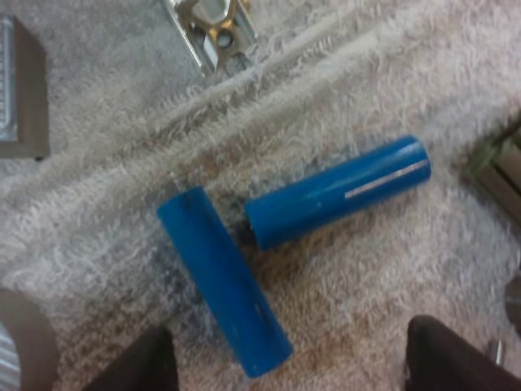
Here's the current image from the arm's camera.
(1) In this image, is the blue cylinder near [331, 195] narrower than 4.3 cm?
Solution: Yes
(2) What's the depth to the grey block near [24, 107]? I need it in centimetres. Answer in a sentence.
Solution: The estimated depth of the grey block near [24, 107] from the camera is 15.7 cm.
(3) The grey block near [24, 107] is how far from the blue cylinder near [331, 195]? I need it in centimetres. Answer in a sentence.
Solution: The distance of the blue cylinder near [331, 195] from the grey block near [24, 107] is about 10.2 cm.
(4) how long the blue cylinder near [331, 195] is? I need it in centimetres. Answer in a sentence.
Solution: Measured end to end, the blue cylinder near [331, 195] is approximately 6.5 cm.
